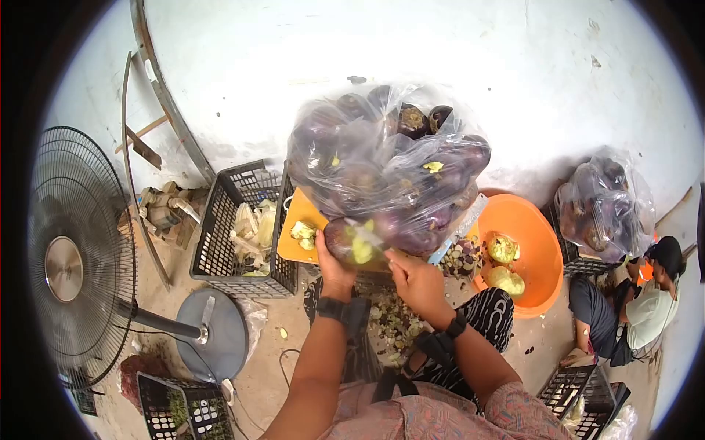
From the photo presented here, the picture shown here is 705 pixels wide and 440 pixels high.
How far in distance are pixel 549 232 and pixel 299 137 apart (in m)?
1.041

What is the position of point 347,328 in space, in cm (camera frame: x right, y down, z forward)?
(-4.4, 16.7, 36.8)

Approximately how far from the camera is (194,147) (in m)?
0.751

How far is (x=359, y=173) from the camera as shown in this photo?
0.422 meters

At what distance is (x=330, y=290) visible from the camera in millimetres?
395

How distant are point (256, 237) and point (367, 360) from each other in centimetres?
70.8

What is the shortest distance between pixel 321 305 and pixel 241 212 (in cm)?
81.0

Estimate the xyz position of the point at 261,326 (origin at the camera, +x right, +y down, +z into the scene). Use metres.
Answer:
(-0.435, 0.367, 0.748)

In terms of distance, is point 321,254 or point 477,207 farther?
point 477,207

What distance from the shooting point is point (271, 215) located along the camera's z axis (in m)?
0.897

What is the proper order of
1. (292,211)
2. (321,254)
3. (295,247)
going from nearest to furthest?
(321,254), (295,247), (292,211)

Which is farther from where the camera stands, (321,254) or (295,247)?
(295,247)

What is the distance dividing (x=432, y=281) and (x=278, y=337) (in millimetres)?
697

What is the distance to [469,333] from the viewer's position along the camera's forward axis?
320 millimetres

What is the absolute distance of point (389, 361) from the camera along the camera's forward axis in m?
0.724

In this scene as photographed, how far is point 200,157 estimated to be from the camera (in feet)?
2.645

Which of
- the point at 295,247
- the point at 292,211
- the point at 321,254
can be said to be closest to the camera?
the point at 321,254

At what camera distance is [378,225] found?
461 mm

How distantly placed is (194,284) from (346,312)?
2.970 feet

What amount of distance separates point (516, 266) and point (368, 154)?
90.3 cm

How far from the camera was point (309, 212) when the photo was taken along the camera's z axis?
66.5cm

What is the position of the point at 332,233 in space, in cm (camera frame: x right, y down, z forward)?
(-7.2, 0.1, 40.7)
